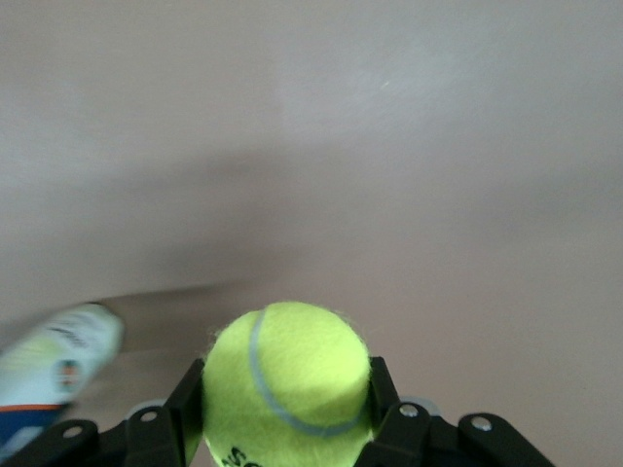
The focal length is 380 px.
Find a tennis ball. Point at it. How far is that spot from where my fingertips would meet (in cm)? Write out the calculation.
Where the fingertips would meet: at (288, 372), depth ~ 16.4 cm
Tennis ball: at (286, 372), depth ~ 12.3 cm
Forward = object depth - fingertip depth = 12.3 - 16.4 = -4.1 cm
Right of the fingertips ~ 0.2 cm
Down from the fingertips ~ -1.5 cm
Total distance = sqrt(forward**2 + right**2 + down**2) = sqrt((-4.1)**2 + 0.2**2 + (-1.5)**2) = 4.4 cm
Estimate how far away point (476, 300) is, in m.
0.45
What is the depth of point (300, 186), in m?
0.41
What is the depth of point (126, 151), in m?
0.40
